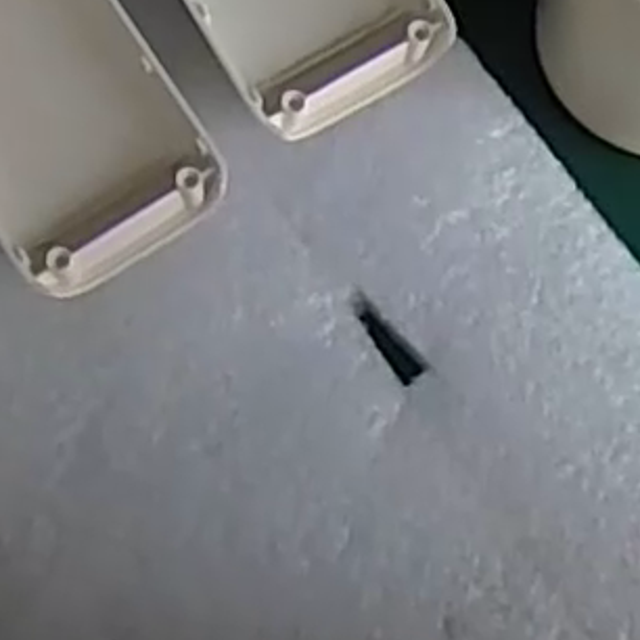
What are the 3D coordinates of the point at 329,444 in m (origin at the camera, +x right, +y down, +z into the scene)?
(0.002, 0.024, 0.248)

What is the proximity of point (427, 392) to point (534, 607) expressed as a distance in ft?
0.14

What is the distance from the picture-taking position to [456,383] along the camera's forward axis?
25.1cm

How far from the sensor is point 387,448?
0.819 feet

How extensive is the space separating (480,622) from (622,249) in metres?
0.08

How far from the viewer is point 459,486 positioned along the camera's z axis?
0.815ft

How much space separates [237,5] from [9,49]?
0.157 ft

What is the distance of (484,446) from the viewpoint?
0.818 ft

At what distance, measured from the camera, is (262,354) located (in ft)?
0.82

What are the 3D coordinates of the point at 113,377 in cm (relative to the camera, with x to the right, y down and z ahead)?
(-4.0, 1.1, 24.9)

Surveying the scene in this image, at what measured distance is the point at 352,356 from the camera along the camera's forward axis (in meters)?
0.25

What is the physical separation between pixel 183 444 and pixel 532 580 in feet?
0.23

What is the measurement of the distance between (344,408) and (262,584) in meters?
0.04

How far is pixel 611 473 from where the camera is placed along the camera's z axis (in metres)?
0.25

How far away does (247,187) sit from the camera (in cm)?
25.5

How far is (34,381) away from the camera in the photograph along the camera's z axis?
24.8cm

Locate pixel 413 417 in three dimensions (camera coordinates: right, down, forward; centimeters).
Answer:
(1.8, 1.9, 25.1)

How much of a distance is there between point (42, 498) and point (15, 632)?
2.5 centimetres
